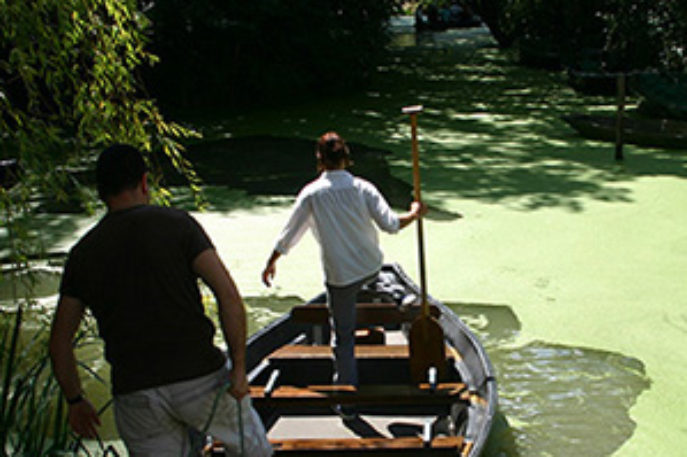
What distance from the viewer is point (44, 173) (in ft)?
15.4

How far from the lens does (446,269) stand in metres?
8.64

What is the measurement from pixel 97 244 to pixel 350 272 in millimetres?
2072

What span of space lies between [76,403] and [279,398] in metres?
2.00

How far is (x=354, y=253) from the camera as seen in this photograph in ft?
16.7

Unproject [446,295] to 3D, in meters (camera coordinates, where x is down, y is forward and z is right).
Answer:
(0.51, 8.02, 0.79)

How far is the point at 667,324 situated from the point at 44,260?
5062mm

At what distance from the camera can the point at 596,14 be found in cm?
2274

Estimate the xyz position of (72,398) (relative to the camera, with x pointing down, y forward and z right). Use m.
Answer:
(0.52, 3.29, -0.83)

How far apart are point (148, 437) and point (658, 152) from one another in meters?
11.3

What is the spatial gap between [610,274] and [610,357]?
6.00ft

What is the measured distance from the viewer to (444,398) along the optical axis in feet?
16.4

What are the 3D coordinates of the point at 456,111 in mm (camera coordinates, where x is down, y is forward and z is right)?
(-1946, 17629, 1882)

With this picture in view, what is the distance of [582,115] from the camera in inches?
596

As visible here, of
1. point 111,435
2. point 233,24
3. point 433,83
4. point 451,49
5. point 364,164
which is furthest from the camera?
point 451,49

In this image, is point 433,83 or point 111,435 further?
point 433,83

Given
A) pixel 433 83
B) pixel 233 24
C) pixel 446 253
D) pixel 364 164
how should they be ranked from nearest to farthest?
pixel 446 253, pixel 364 164, pixel 233 24, pixel 433 83

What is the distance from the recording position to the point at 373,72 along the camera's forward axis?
69.5 feet

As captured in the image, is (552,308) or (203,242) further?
(552,308)

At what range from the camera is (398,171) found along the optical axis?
12.8 m

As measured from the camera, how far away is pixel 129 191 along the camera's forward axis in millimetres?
3245

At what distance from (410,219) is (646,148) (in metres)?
9.36
